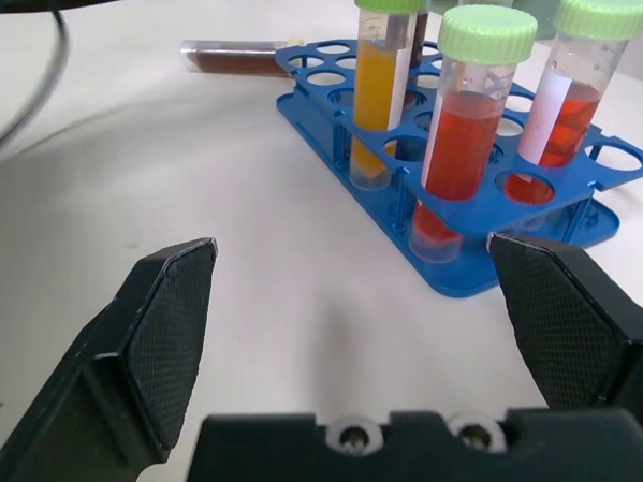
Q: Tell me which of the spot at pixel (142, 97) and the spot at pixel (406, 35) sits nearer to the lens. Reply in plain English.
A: Closer: the spot at pixel (406, 35)
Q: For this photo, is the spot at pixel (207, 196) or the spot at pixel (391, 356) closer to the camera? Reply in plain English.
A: the spot at pixel (391, 356)
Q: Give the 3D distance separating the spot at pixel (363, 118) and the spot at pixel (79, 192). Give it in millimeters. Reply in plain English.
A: About 177 mm apart.
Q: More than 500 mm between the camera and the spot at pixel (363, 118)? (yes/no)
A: No
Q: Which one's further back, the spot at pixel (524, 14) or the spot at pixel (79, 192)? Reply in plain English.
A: It's the spot at pixel (79, 192).
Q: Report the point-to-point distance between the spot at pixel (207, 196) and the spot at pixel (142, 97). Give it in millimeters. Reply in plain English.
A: Approximately 156 mm.
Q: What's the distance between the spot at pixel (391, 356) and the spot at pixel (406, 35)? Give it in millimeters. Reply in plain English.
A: 153 mm
